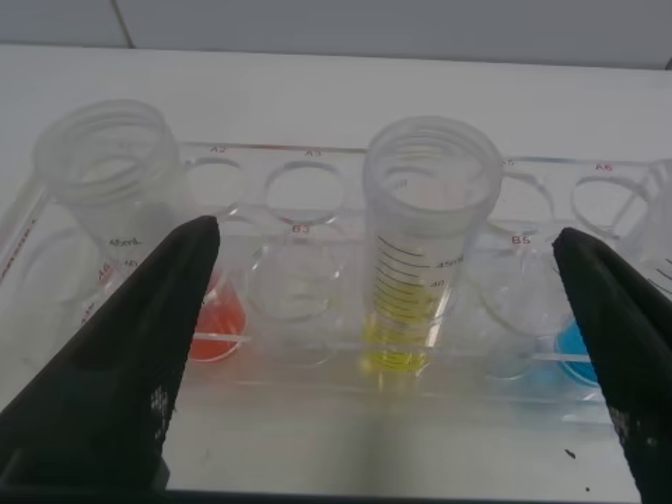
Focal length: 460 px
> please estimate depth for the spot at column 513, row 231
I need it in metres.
About 0.232 m
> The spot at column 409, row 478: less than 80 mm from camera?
No
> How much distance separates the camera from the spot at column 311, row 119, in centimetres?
About 29.4 cm
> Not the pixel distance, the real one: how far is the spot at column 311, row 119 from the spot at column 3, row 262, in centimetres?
About 18.7 cm
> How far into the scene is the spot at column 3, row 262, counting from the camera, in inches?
About 9.0 in
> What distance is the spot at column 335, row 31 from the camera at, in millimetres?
About 324 mm
